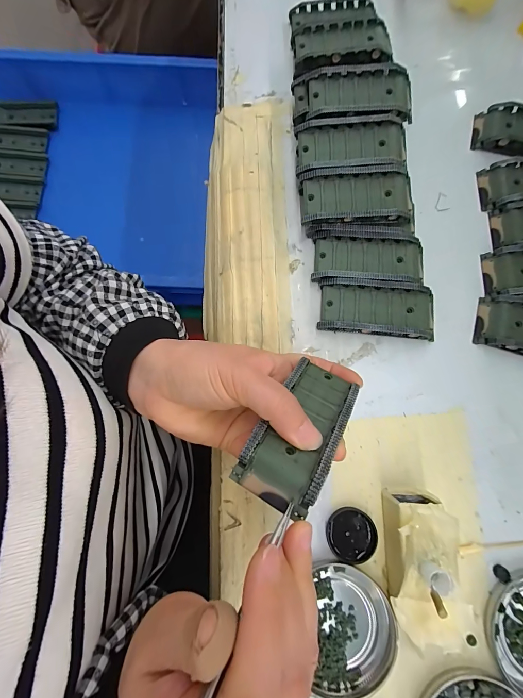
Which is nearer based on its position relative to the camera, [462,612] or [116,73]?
[462,612]

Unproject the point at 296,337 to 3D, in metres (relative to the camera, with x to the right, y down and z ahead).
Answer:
(0.030, -0.011, 0.270)

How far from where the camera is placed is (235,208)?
0.28m

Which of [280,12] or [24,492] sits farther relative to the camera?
[280,12]

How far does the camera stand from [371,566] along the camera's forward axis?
237mm

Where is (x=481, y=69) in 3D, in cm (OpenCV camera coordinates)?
(23.6, -30.0, 32.4)

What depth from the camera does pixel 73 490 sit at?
0.17m

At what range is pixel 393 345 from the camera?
267 millimetres

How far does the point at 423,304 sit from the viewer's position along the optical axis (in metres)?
0.26

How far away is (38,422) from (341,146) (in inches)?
11.95

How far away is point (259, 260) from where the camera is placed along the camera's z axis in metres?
0.28

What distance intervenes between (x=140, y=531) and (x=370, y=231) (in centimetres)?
31.4

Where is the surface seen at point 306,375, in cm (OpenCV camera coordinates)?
(3.0, 1.7, 21.4)

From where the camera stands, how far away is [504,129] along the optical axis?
0.29 m

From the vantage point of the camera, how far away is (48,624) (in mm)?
153

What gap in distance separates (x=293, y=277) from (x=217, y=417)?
145 millimetres

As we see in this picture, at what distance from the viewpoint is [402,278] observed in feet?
0.84

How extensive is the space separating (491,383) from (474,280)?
0.297 feet

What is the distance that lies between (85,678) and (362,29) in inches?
20.90

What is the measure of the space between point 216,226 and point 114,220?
39.0 cm

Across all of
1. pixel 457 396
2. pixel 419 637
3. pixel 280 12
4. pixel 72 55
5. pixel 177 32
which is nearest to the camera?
pixel 419 637

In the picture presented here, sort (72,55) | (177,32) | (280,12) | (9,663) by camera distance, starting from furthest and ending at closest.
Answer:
(177,32) > (72,55) > (280,12) > (9,663)

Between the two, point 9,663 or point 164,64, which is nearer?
point 9,663
